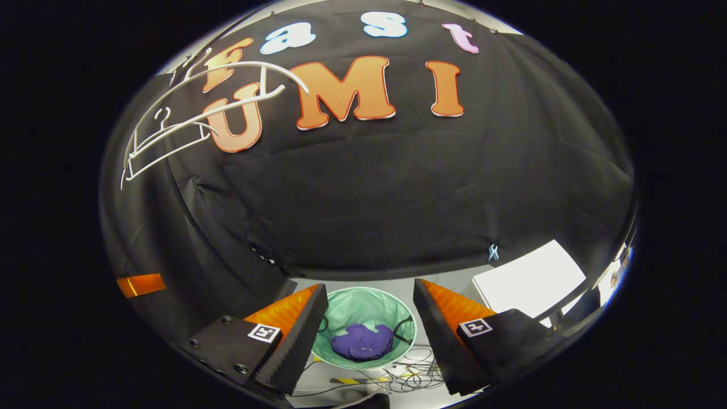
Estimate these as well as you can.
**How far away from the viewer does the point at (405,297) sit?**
1108 millimetres

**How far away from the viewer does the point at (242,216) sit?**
829 millimetres

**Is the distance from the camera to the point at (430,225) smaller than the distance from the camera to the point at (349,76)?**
no

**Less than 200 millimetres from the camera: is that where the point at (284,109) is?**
no

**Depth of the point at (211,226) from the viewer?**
679 millimetres

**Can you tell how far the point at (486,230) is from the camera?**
1001 millimetres

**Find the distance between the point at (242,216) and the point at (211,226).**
201 millimetres

